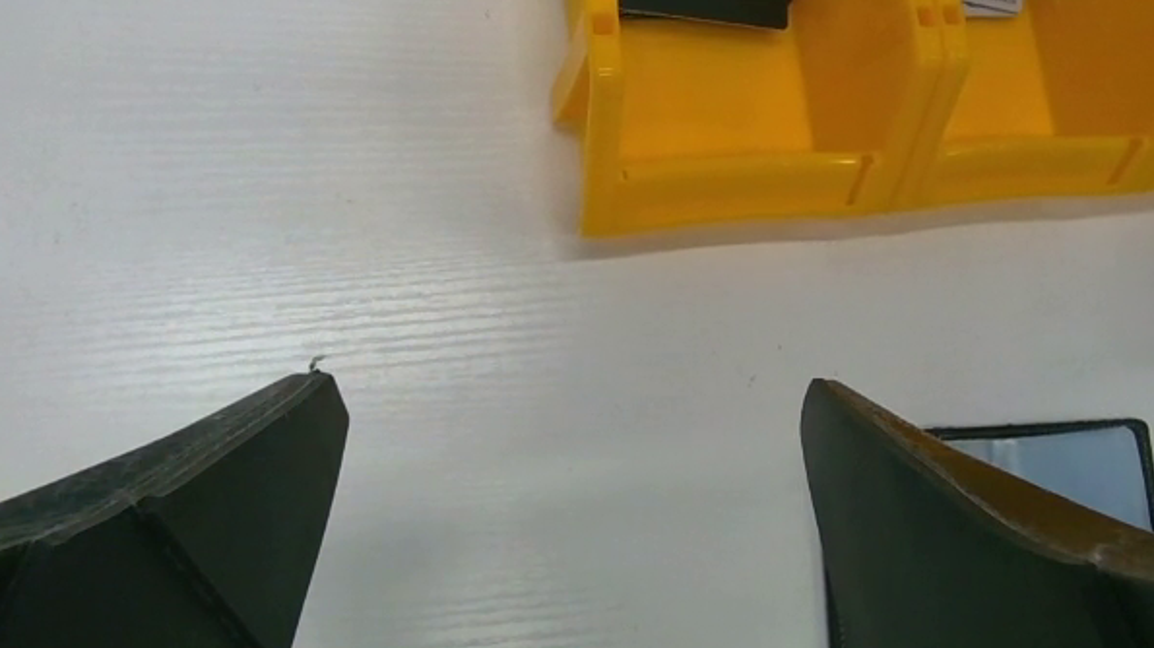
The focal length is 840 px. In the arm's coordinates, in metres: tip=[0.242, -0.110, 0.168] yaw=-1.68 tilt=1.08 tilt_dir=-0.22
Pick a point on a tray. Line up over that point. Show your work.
Tray: at (732, 173)
Spot straight below the gripper: (492, 422)
Error right in the picture ≈ 0.077 m
Error up in the picture ≈ 0.087 m
Picture right, in the arm's axes = (cos(yaw), sin(yaw)) = (cos(-1.68), sin(-1.68)) = (-0.109, -0.994)
Picture up, in the arm's axes = (-sin(yaw), cos(yaw)) = (0.994, -0.109)
Move = error right × picture right + error up × picture up = 0.077 × (-0.109, -0.994) + 0.087 × (0.994, -0.109) = (0.078, -0.086) m
Goal = tip + move = (0.242, -0.110) + (0.078, -0.086) = (0.320, -0.196) m
Length of the move = √(0.078² + (-0.086)²) = 0.116 m
Lined up to begin with (within 0.02 m)? 0.116 ≥ 0.02, so no
